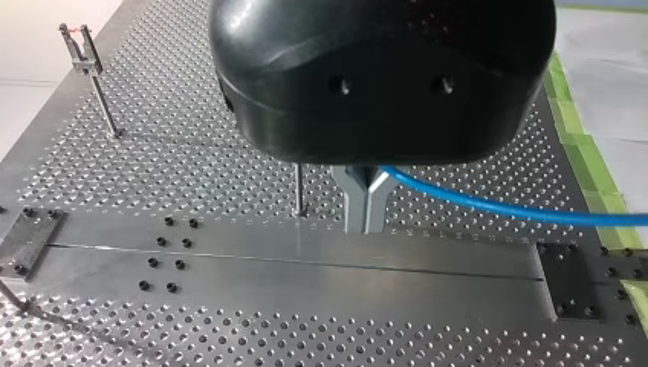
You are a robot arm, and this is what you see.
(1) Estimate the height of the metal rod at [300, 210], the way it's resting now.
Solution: 0.066 m
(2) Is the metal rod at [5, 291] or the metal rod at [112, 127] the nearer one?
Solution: the metal rod at [5, 291]
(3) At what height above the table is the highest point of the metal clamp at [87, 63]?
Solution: 0.165 m
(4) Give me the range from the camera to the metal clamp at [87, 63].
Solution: 0.583 m
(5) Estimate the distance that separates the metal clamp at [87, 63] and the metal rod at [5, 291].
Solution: 0.287 m
